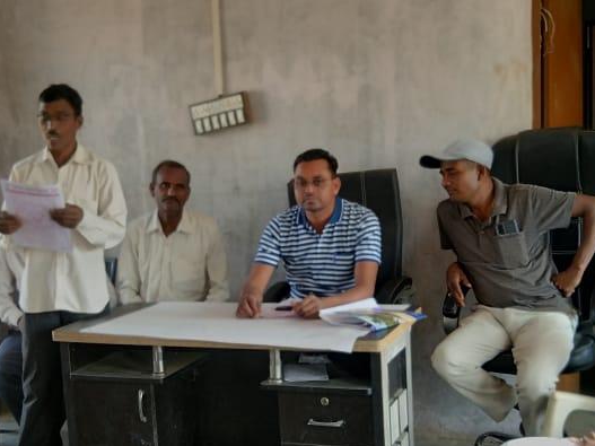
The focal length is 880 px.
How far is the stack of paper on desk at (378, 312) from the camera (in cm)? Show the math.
Edges: (319, 314), (424, 317)
Physical size ≈ 34.4 cm
Size in pixels = √((424 - 319)² + (317 - 314)²) = 105 px
Distance = focal length · physical size / size in pixels = 880 · 34.4 / 105 = 288.3 cm
